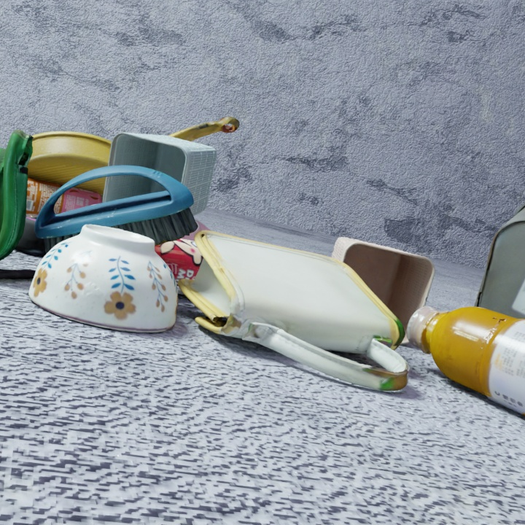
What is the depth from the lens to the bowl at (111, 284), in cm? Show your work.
Opposite edges: (28, 292), (177, 292)
Real span across the line of sight ≈ 11.3 cm
Span in the image = 177 - 28 = 149 px
Focal length ≈ 670 px
Distance from the camera = focal length · real span / span in the image = 670 · 11.3 / 149 = 50.8 cm
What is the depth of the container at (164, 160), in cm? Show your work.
Opposite edges: (108, 165), (212, 179)
Real span across the line of sight ≈ 11.8 cm
Span in the image = √((212 - 108)² + (179 - 165)²) = 105 px
Distance from the camera = focal length · real span / span in the image = 670 · 11.8 / 105 = 75.3 cm
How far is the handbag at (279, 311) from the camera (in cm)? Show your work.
Opposite edges: (178, 280), (408, 369)
Real span across the line of sight ≈ 19.6 cm
Span in the image = √((408 - 178)² + (369 - 280)²) = 247 px
Distance from the camera = focal length · real span / span in the image = 670 · 19.6 / 247 = 53.2 cm
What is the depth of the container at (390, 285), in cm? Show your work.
Opposite edges: (339, 237), (415, 311)
Real span across the line of sight ≈ 11.2 cm
Span in the image = √((415 - 339)² + (311 - 237)²) = 106 px
Distance from the camera = focal length · real span / span in the image = 670 · 11.2 / 106 = 70.8 cm
